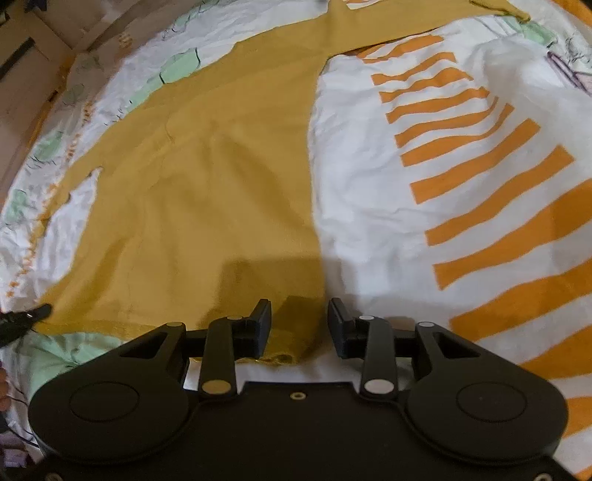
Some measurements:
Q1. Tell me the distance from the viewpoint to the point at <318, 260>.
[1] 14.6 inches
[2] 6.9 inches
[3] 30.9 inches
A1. 2

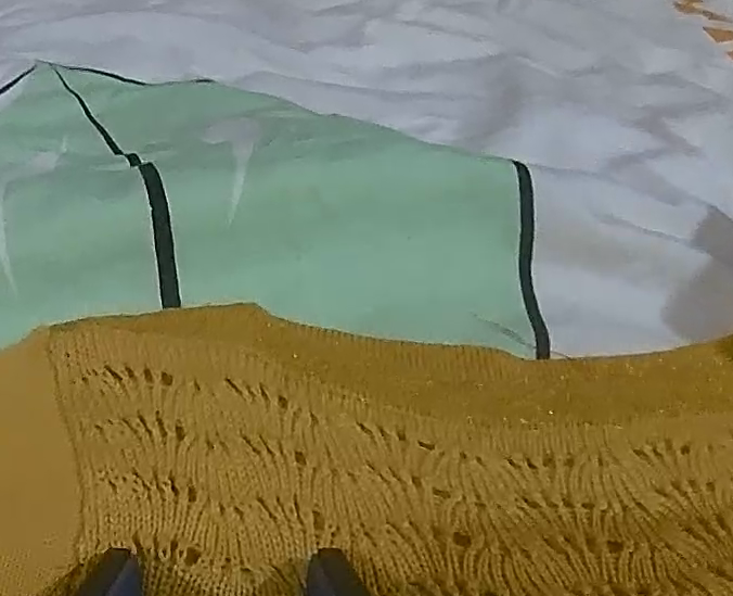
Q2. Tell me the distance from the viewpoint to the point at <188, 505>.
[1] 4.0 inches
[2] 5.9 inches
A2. 2

